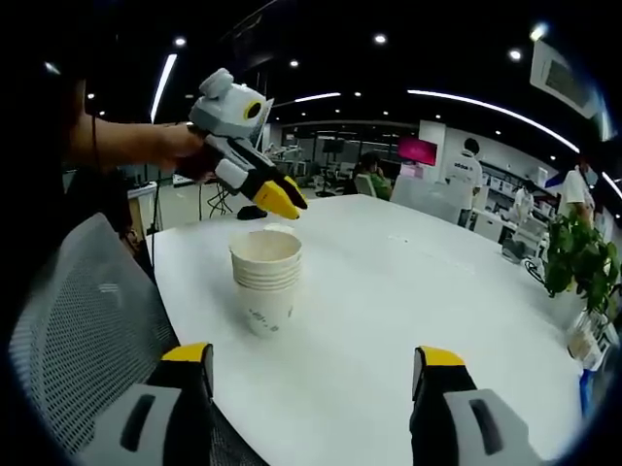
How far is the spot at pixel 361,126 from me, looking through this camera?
Around 466.9 cm.
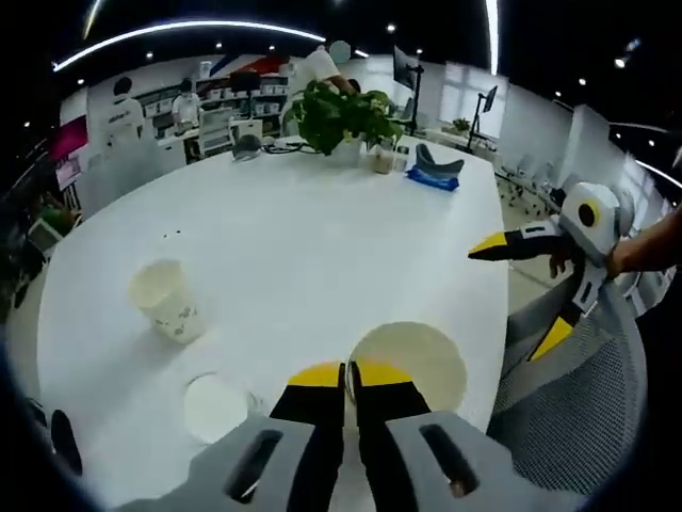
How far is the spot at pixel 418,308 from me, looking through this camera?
Around 28.6 cm.
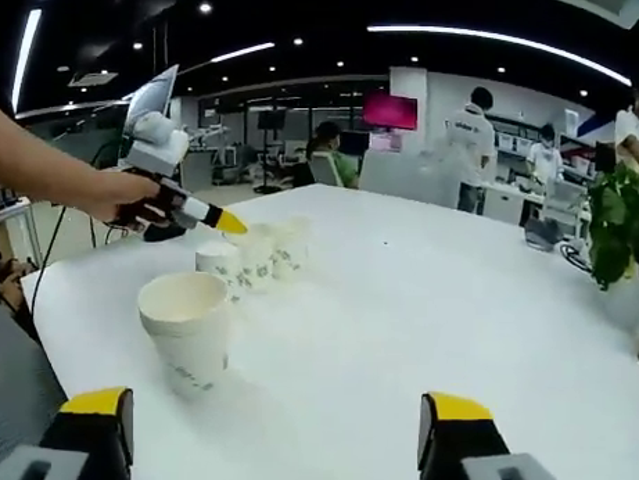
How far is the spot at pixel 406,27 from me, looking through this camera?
Around 282.4 cm.
